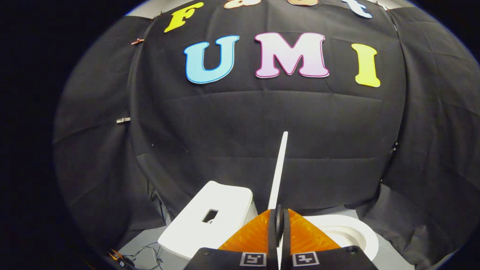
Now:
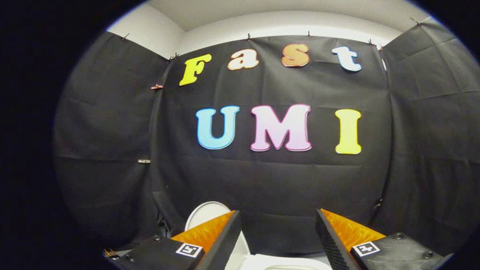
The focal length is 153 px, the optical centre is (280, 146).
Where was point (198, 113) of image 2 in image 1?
[187, 49]
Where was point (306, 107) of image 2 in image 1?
[321, 36]
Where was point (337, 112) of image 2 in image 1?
[353, 45]
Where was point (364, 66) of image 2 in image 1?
[374, 16]
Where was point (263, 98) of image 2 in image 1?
[269, 27]
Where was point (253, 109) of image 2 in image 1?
[257, 36]
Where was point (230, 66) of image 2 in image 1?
[227, 5]
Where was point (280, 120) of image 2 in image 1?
[291, 45]
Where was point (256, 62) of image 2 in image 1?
[258, 1]
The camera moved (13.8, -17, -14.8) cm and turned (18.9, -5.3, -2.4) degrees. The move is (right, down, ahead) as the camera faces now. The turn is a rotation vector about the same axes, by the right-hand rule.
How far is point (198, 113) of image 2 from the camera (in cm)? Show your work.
Same point in image 1: (187, 49)
Lens distortion: too large to triangulate
Depth ~ 96.5 cm
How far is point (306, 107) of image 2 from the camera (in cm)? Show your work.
Same point in image 1: (321, 36)
Lens distortion: too large to triangulate
Depth ~ 87.8 cm
